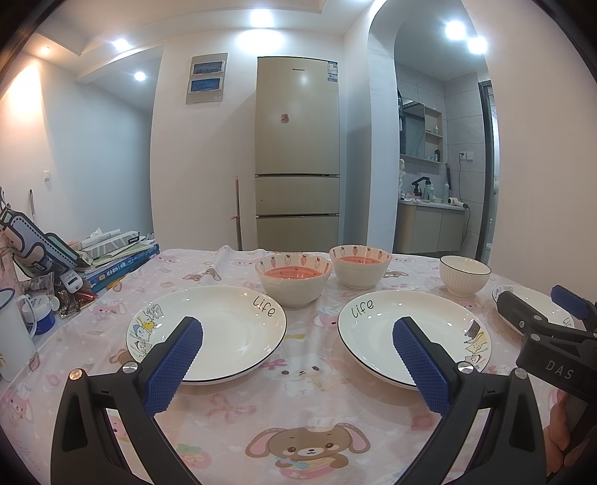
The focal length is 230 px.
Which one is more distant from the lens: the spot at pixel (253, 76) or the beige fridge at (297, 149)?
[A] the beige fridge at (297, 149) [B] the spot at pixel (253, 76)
[B]
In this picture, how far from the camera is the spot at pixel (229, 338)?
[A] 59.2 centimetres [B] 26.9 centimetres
[B]
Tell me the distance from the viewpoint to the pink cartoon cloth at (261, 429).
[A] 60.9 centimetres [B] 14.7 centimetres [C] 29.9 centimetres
[B]
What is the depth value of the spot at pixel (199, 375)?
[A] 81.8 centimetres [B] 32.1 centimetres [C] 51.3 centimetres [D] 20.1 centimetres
[D]
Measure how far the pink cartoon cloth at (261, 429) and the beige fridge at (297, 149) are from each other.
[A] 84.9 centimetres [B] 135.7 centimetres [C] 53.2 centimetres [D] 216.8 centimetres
[B]
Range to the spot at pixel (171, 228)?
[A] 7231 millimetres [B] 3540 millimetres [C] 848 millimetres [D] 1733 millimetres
[D]
